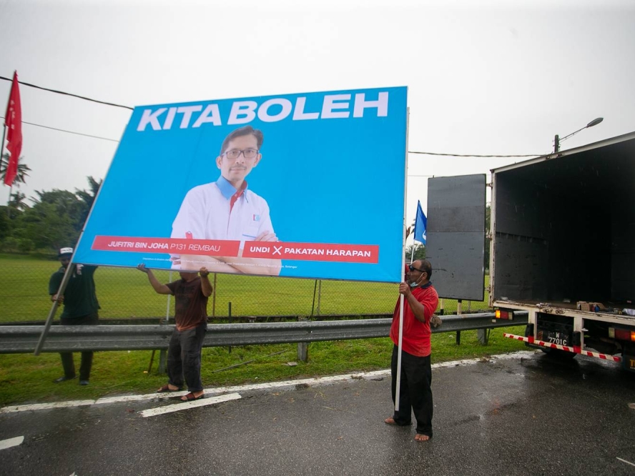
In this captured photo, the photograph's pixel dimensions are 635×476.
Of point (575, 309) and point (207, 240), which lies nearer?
point (207, 240)

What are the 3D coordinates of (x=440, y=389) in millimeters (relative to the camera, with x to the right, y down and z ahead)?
(1505, 1850, 4496)

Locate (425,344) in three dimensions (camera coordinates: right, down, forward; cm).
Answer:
(95, 94, 325)

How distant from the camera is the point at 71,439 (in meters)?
3.00

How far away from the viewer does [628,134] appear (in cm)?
472

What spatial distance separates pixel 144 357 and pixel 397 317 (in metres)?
4.03

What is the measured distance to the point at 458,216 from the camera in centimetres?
701

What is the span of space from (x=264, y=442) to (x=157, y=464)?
81 cm

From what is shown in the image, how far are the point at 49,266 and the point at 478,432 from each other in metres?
8.07

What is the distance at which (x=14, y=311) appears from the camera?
8013 mm

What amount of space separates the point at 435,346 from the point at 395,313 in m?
3.88

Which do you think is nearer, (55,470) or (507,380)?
(55,470)

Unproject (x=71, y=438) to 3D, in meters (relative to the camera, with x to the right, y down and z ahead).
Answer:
(-1.96, 1.60, 3.01)

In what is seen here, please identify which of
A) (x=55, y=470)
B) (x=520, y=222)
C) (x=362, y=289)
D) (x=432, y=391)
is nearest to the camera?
(x=55, y=470)

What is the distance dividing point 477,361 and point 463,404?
2.13 m

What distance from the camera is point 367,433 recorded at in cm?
325

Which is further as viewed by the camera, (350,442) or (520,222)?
(520,222)

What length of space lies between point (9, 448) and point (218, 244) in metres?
2.14

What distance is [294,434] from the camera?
320cm

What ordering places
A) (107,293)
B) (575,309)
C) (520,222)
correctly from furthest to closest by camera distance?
(107,293) → (520,222) → (575,309)

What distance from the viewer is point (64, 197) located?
89.3 feet

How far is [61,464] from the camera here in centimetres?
265

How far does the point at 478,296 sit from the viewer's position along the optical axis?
6649 millimetres
